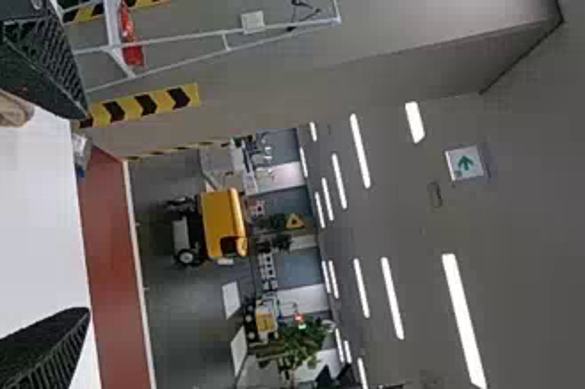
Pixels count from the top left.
How broad is the small white label at (463, 157), in m? Answer in a sentence.
Width-wise, the small white label at (463, 157) comes in at 0.22 metres.
How far back from the lens is the small white label at (463, 157), in m? Answer in a sentence.
In this image, the depth of the small white label at (463, 157) is roughly 2.83 metres.
